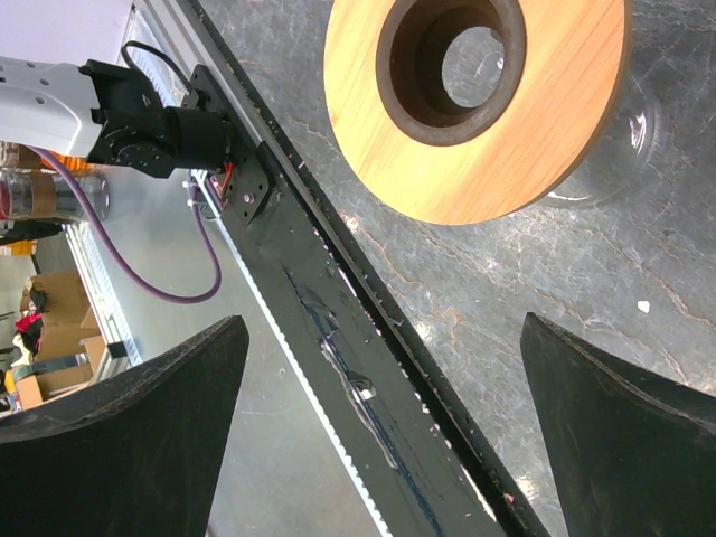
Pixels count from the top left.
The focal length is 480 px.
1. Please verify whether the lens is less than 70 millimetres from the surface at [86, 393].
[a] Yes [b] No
[b]
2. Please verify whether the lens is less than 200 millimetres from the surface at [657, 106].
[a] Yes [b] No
[b]
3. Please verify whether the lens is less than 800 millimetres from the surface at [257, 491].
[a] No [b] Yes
[b]
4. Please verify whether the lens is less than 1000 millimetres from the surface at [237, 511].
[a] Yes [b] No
[a]
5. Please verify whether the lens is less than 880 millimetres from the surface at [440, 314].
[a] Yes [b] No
[a]
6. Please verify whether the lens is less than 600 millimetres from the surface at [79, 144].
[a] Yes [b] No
[a]
